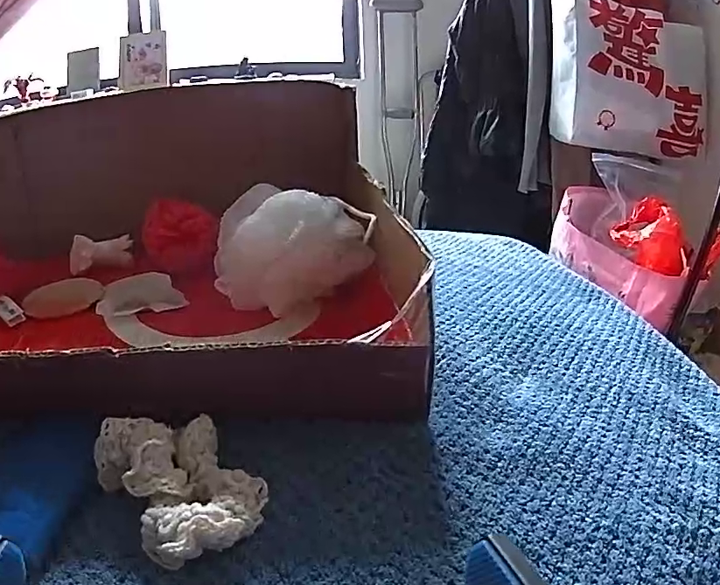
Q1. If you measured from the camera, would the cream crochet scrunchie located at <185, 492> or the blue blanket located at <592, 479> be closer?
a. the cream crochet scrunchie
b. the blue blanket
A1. a.

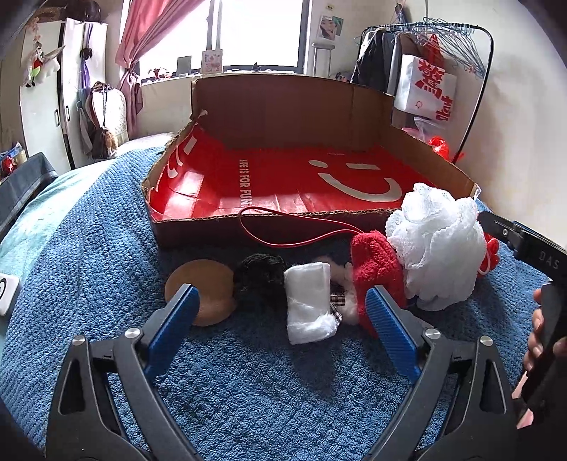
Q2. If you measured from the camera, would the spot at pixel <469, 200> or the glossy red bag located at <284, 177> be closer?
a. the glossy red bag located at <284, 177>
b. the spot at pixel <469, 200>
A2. b.

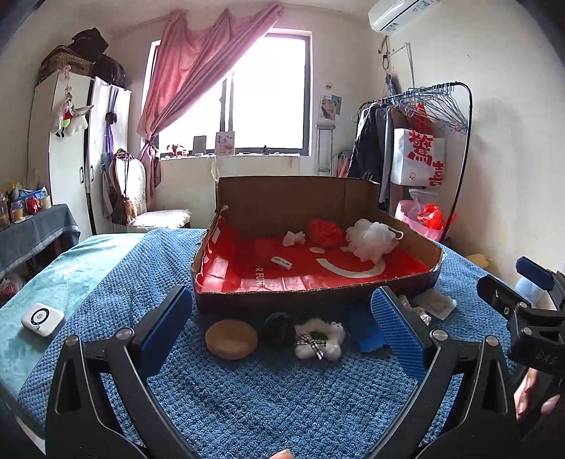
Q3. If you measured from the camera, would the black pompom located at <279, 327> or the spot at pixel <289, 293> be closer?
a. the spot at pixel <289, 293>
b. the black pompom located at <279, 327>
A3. b.

